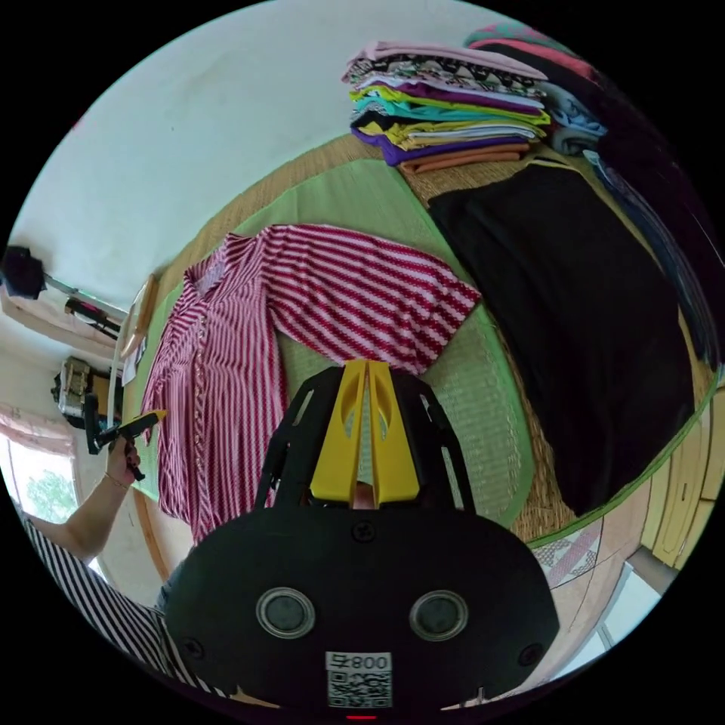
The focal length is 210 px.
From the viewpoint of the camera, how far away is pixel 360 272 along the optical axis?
0.293 metres

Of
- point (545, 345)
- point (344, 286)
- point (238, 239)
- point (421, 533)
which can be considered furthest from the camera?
point (238, 239)

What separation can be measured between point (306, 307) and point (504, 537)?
0.333 m

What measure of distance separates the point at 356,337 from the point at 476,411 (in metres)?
0.169

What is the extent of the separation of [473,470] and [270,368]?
306 millimetres

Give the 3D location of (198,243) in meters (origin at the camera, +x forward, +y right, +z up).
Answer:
(0.643, -0.687, 0.523)

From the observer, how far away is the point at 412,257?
0.256m

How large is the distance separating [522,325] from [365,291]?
0.201 meters

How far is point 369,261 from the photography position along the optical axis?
0.292 metres

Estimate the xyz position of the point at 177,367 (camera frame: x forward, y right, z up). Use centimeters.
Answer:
(47.0, -52.1, 0.2)

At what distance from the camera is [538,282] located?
179 millimetres

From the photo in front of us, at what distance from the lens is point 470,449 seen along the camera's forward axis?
0.653 ft

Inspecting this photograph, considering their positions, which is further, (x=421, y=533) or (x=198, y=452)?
(x=198, y=452)

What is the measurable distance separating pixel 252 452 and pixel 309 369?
0.167 m

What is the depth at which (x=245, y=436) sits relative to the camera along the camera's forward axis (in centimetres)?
31.2

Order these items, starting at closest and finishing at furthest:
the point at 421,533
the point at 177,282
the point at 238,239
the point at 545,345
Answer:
the point at 421,533, the point at 545,345, the point at 238,239, the point at 177,282

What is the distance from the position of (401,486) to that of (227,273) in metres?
0.606

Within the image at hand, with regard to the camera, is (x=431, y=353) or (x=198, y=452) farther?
(x=198, y=452)

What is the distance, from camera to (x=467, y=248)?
0.232 meters

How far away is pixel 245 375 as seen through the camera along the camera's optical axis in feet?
1.113

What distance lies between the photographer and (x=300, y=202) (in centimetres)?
41.8

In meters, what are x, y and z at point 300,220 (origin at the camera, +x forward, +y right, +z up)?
(0.395, -0.137, 0.329)

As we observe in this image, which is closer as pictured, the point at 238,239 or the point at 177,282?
the point at 238,239
